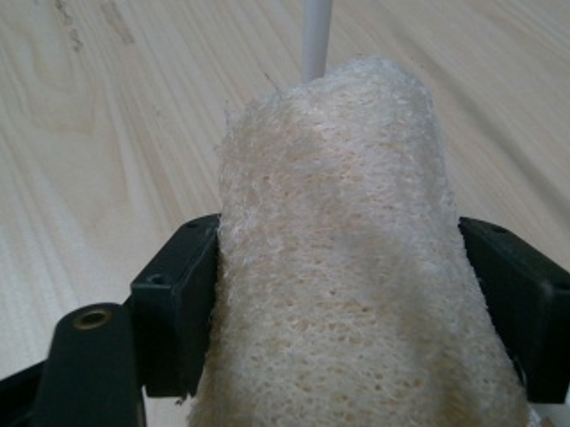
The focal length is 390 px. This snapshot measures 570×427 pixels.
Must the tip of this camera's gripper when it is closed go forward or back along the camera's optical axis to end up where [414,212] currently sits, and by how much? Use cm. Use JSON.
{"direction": "back", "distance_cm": 3.5}

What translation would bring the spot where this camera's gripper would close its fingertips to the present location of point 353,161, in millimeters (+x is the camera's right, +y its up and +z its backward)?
(1, 17, 31)

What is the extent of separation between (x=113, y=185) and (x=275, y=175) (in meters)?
0.121

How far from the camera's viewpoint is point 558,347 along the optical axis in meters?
0.066

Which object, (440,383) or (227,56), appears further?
(227,56)

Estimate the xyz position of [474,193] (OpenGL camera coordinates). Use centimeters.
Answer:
(9.0, 1.0, -18.0)

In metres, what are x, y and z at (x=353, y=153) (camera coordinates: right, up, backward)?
(0.015, 0.013, -0.082)

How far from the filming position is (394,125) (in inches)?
3.37

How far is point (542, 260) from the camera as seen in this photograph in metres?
0.073

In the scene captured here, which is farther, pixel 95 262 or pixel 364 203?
pixel 95 262

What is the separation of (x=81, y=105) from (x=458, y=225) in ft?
0.619

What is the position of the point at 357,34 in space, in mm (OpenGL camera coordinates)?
(43, 106, -228)

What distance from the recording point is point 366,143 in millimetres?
83

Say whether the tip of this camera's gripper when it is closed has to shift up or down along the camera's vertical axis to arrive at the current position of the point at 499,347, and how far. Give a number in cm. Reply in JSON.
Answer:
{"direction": "down", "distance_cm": 1.9}

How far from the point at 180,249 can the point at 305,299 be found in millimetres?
29

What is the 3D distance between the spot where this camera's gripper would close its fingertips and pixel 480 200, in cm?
10.4

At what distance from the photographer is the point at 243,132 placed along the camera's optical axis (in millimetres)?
95

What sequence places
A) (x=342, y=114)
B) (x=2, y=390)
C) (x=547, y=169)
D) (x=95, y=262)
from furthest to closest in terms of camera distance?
(x=547, y=169) > (x=95, y=262) > (x=342, y=114) > (x=2, y=390)

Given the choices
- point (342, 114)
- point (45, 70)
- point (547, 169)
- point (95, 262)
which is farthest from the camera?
point (45, 70)

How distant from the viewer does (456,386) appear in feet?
0.202

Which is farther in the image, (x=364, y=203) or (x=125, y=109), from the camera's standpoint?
(x=125, y=109)

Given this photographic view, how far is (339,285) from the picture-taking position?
0.069 meters

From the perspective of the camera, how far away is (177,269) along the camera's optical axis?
7.3cm

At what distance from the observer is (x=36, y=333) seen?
14.9 centimetres

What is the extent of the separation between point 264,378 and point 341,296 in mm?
19

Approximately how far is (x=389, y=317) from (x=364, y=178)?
2.9 cm
